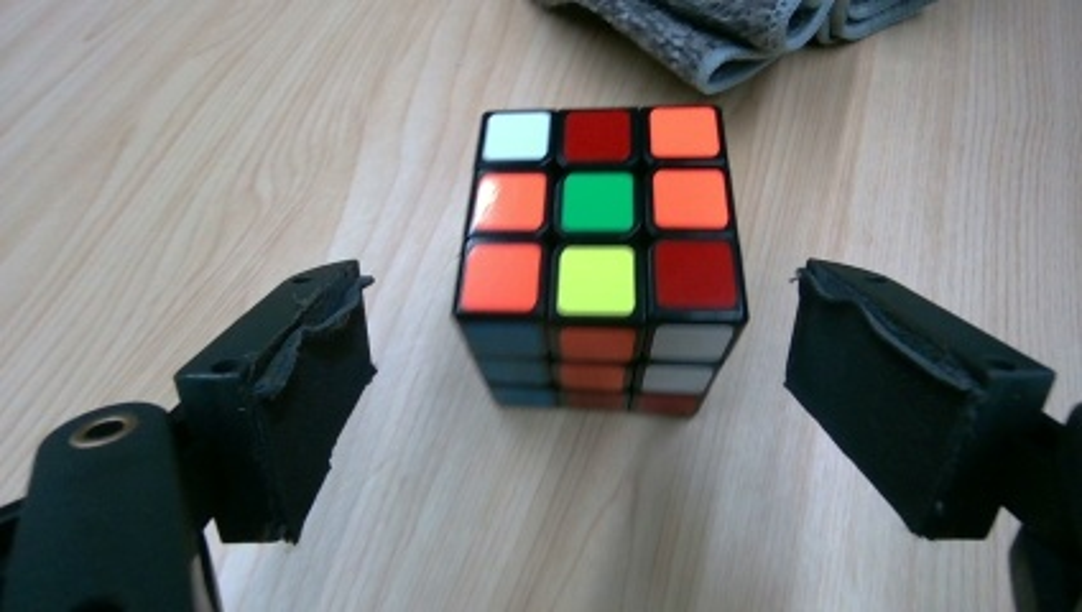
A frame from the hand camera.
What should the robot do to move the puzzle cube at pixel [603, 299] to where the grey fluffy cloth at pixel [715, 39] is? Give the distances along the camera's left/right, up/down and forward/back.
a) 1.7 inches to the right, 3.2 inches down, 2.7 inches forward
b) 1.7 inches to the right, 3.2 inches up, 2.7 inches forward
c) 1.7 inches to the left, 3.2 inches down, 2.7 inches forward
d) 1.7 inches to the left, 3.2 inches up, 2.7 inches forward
b) 1.7 inches to the right, 3.2 inches up, 2.7 inches forward
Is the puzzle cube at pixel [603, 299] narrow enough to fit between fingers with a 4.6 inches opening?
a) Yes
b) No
a) Yes
